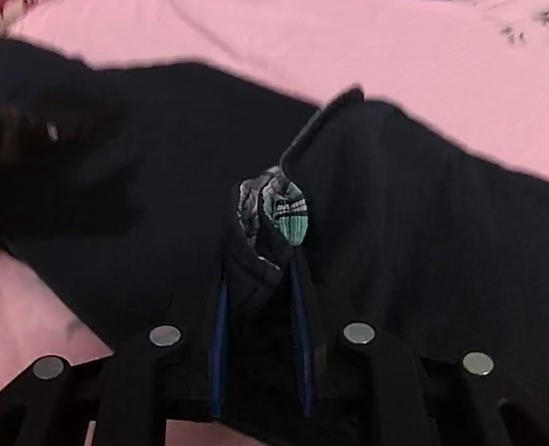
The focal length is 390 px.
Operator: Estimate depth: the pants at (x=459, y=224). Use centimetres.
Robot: Around 13.7 cm.
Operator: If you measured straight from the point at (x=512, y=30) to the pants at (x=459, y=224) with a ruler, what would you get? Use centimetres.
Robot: Around 30.8 cm, point to point.
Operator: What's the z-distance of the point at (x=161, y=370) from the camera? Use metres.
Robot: The camera is 0.072 m from the point at (x=161, y=370).
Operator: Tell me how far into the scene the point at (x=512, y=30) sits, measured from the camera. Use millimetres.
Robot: That's 307 mm.
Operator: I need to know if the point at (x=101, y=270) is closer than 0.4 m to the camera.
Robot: Yes.
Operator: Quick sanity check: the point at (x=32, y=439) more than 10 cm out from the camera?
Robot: No.
